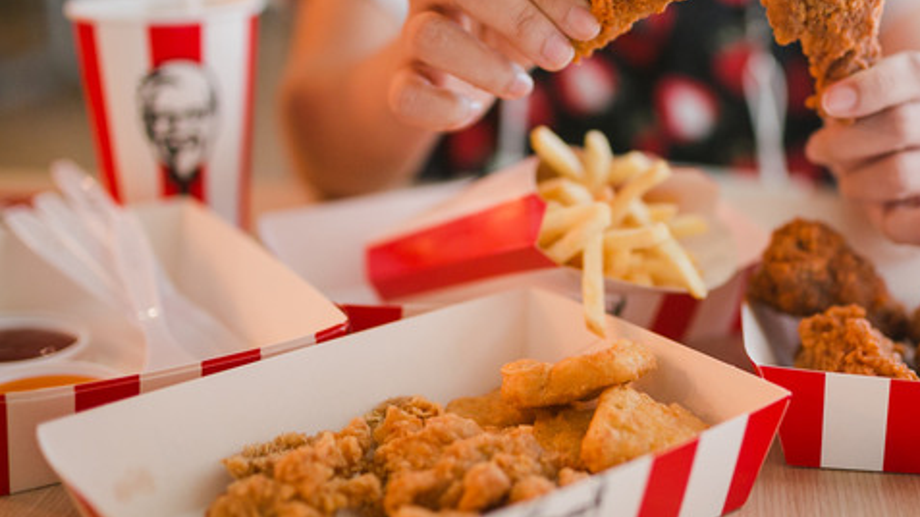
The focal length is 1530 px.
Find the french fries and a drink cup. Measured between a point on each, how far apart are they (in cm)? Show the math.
French fries: at (612, 220), depth: about 61.7 cm
Drink cup: at (170, 91), depth: about 70.6 cm
Gap across the image: about 21.2 cm
Depth gap = 70.6 - 61.7 = 8.9 cm
Straight-line distance = sqrt(gap across the image^2 + depth gap^2) = sqrt(21.2^2 + 8.9^2) = 23.0 cm
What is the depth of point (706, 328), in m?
0.640
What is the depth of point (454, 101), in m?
0.629
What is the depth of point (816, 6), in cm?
56.2
